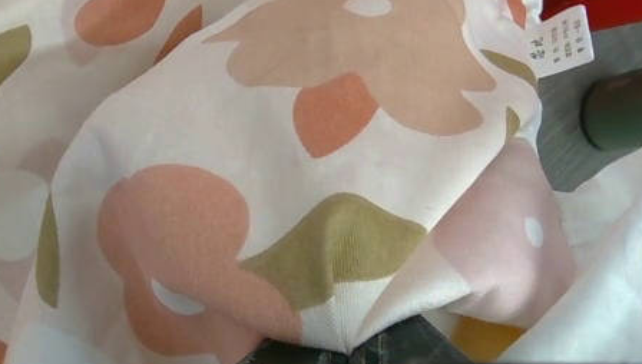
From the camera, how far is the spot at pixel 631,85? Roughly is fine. roughly 48 cm
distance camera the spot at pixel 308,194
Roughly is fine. roughly 11 cm
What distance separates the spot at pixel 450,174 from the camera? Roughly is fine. roughly 12 cm
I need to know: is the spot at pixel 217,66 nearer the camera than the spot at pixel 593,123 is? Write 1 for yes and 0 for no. 1
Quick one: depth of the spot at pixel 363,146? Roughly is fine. roughly 12 cm
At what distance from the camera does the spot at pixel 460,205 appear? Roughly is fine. roughly 13 cm
